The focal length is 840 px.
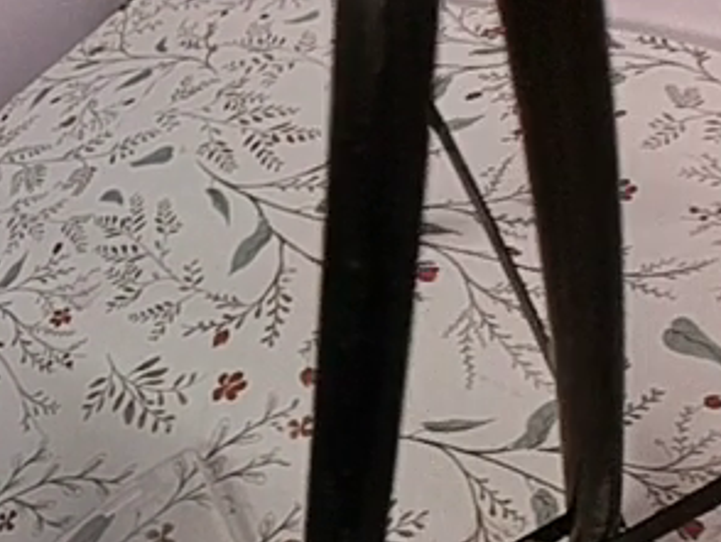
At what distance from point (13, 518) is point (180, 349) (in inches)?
4.56

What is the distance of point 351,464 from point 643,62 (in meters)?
0.42

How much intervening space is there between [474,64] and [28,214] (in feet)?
1.00

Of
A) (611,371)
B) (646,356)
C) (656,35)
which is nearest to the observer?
(611,371)

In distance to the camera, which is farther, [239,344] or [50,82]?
[50,82]

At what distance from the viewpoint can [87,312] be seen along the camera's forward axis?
0.44 m

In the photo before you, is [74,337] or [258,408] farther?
[74,337]

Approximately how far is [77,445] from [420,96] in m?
0.33

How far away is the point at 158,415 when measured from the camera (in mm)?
376

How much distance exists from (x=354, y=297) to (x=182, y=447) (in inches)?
10.70

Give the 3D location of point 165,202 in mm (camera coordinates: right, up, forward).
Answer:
(-116, 42, 491)

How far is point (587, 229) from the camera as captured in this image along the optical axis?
163 mm

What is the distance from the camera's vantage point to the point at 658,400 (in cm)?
31.7

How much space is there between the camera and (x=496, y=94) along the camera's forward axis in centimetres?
48.2

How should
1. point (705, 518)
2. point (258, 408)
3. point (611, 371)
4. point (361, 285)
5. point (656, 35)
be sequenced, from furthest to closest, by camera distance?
point (656, 35)
point (258, 408)
point (705, 518)
point (611, 371)
point (361, 285)

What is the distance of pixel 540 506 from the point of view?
0.981 feet

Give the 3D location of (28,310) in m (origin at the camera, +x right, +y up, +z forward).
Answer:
(-0.191, -0.020, 0.456)

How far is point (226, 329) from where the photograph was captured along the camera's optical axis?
15.87 inches

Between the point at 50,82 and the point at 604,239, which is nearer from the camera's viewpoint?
the point at 604,239

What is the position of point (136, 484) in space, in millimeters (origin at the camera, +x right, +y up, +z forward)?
(-99, -94, 351)

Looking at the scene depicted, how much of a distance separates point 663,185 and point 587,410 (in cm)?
22.9

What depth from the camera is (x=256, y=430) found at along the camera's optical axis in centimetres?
35.7

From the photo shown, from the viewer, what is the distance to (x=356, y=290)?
0.361 feet
